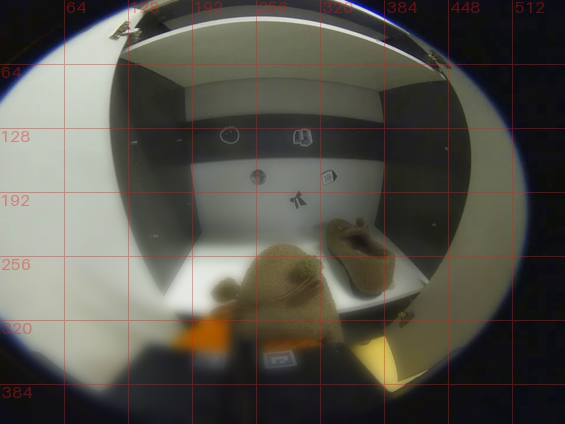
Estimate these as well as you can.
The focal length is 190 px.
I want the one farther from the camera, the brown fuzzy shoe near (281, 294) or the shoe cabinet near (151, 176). The shoe cabinet.
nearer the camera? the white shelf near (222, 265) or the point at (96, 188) The point at (96, 188).
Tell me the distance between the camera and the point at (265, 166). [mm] 420 mm.
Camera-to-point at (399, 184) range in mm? 385 mm.
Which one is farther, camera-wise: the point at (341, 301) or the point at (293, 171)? The point at (293, 171).
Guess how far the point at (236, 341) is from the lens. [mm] 74 mm.
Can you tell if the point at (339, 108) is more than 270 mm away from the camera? Yes.
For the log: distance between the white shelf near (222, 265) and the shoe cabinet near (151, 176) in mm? 229 mm.
